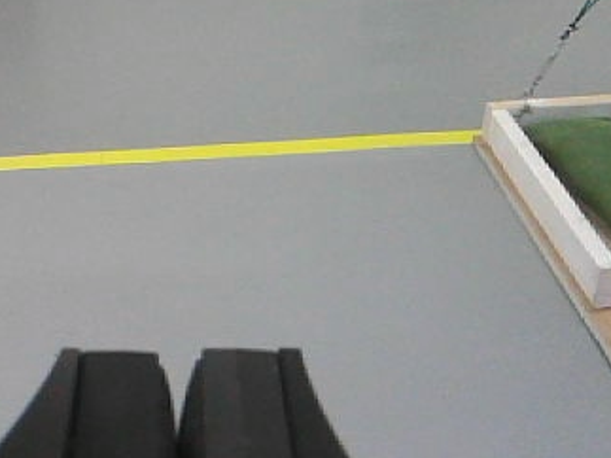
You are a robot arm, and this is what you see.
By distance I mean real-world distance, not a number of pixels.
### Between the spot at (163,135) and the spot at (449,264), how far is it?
Straight line: 69.3 cm.

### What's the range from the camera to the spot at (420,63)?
The depth is 226.1 cm.

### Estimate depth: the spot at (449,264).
It's about 161.6 cm away.

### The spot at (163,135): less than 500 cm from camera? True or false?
true

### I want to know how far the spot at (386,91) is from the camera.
Its depth is about 214.0 cm.

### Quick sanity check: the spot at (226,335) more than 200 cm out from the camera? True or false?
false

